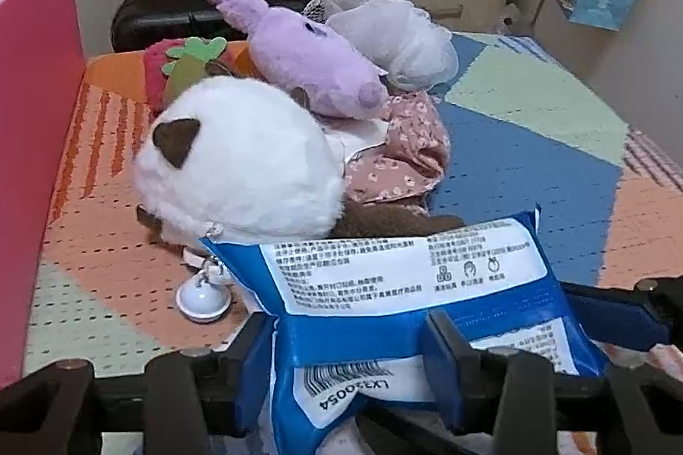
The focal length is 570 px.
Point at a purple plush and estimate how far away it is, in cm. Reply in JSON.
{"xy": [295, 53], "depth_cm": 26.0}
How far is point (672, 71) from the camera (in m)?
0.78
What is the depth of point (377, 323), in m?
0.17
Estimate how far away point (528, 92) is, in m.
0.39
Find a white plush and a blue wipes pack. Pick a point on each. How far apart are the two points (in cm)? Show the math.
White plush: pixel (261, 177), depth ≈ 20.9 cm
Blue wipes pack: pixel (350, 304), depth ≈ 16.6 cm
Difference in the image plane ≈ 5.1 cm
Depth difference = 20.9 − 16.6 = 4.3 cm
Total distance = √(difference in the image plane² + depth difference²) = √(5.1² + 4.3²) = 6.7 cm
